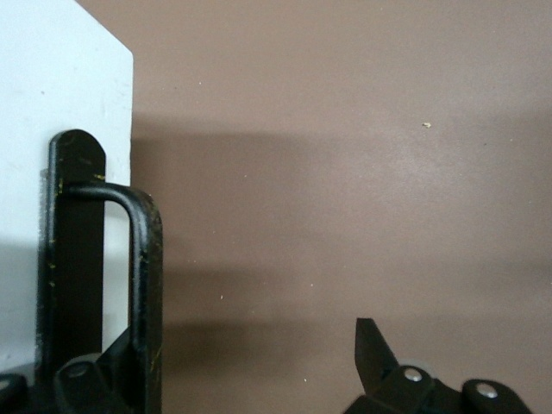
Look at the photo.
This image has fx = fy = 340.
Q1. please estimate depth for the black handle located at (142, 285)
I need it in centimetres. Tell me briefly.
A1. Somewhere near 11.7 cm.

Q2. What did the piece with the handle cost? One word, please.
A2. Unknown

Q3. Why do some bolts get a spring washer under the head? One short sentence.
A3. It helps keep the bolt from loosening under vibration.

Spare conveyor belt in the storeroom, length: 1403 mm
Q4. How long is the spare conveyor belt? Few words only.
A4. 1403 mm long

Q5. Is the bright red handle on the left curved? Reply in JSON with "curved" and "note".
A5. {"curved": true, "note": "The handle on the left is black, not red."}

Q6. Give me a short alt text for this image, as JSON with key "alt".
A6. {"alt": "Wrist camera view of a dark handle against a pale panel, with a plain brown surface behind"}

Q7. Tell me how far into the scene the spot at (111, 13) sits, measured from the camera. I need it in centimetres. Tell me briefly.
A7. Depth: 29.8 cm.

